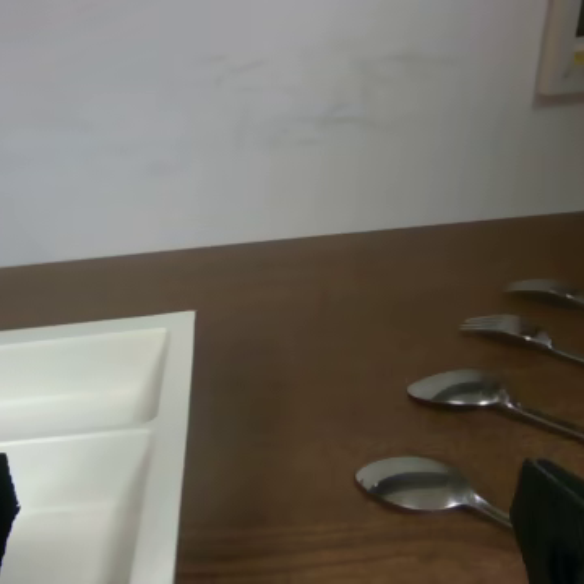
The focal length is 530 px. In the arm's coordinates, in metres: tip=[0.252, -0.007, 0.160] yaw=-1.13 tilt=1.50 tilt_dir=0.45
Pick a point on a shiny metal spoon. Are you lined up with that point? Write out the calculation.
Shiny metal spoon: at (416, 484)
Going straight down, the gripper lands: below the image
Error right in the image ≈ 0.076 m
Error up in the image ≈ 0.150 m
Image right, in the arm's axes = (cos(yaw), sin(yaw)) = (cos(-1.13), sin(-1.13)) = (0.427, -0.904)
Image up, in the arm's axes = (-sin(yaw), cos(yaw)) = (0.904, 0.427)
Move = error right * image right + error up * image up = 0.076 * (0.427, -0.904) + 0.150 * (0.904, 0.427) = (0.168, -0.005) m
New position = tip + move = (0.252, -0.007) + (0.168, -0.005) = (0.420, -0.012) m
Distance to move = sqrt(0.168^2 + (-0.005)^2) = 0.168 m
Lined up (within 0.02 m)? 0.168 >= 0.02, so no
